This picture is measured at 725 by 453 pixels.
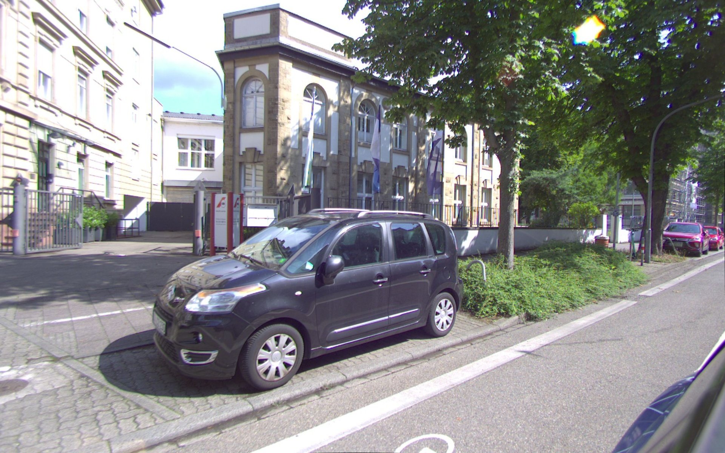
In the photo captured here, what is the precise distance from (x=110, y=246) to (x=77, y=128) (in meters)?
7.68

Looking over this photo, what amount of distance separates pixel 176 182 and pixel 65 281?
2520cm

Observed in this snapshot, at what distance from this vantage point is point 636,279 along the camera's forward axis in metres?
10.1

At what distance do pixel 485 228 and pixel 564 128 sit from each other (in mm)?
9573

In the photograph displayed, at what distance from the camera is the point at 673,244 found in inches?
733

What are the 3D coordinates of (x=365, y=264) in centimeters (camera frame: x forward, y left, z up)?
(411, -8, -44)

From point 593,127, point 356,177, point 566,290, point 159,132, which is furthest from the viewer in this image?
point 159,132

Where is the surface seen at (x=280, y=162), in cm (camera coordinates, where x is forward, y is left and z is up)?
(1531, 316, 233)

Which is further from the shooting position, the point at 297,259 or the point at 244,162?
the point at 244,162

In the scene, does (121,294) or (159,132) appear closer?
(121,294)

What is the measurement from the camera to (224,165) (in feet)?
52.6

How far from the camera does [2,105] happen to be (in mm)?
12351

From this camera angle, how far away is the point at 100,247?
13.1m

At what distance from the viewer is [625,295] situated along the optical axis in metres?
8.15

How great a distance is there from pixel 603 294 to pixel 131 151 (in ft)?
87.1

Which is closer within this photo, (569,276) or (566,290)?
(566,290)

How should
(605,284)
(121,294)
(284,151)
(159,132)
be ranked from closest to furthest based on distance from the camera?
(121,294) → (605,284) → (284,151) → (159,132)

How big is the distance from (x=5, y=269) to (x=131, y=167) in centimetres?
1768

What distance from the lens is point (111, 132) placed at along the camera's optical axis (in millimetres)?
21411

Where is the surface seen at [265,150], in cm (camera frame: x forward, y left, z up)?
(1550, 381, 287)

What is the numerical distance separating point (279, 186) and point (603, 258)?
11.3m

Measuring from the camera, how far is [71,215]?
14.5 meters

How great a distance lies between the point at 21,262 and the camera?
30.5 feet
